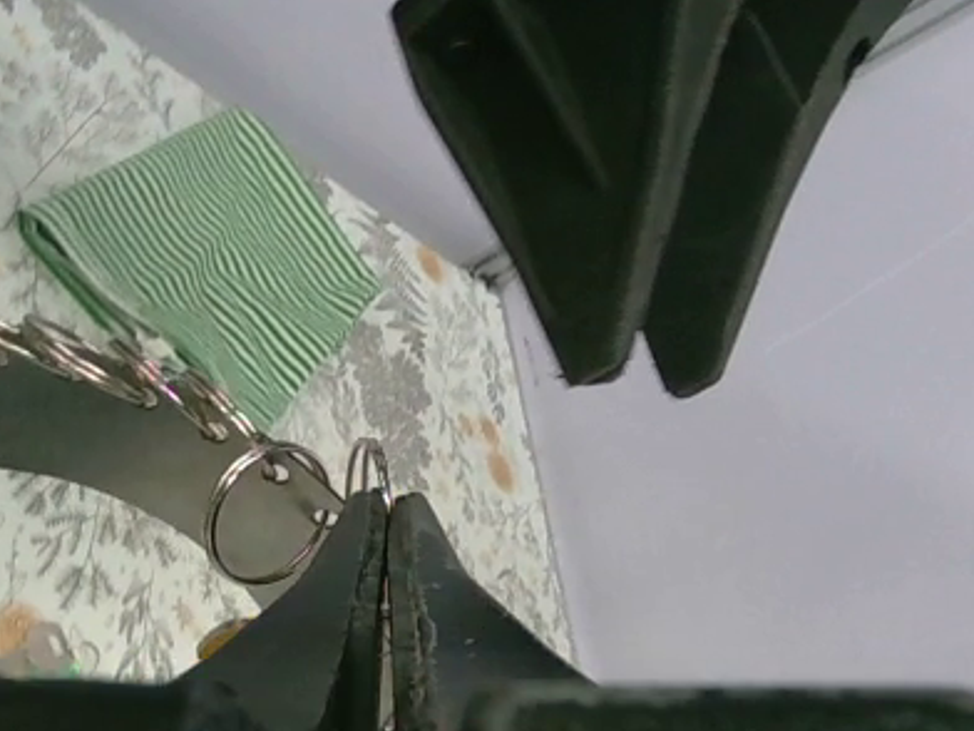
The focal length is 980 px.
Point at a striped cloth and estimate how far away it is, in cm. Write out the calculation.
Position in the image: (197, 244)
Edge pixels: (122, 164), (318, 361)
Apparent span = √((318 − 122)² + (361 − 164)²) = 278 px
Real span ≈ 18.5 cm
Distance = focal length × real span / apparent span = 980 × 18.5 / 278 = 65.2 cm
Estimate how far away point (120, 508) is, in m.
0.519
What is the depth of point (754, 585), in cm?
79.3
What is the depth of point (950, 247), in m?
0.779
